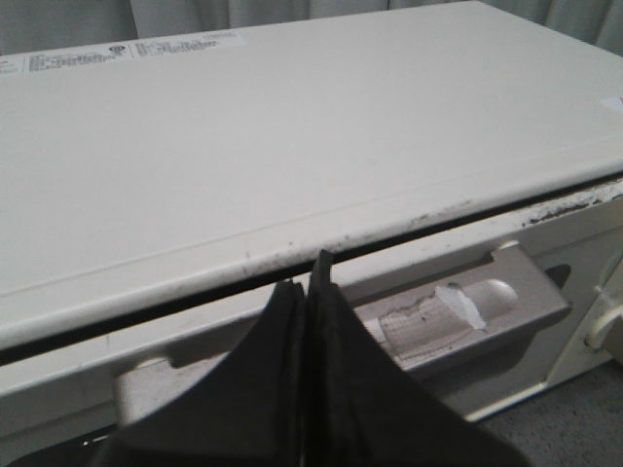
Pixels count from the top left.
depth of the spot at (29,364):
12 centimeters
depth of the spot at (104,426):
15 centimeters
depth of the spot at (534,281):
16 centimeters
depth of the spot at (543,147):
20 centimeters
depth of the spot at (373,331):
13 centimeters
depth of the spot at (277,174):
18 centimeters
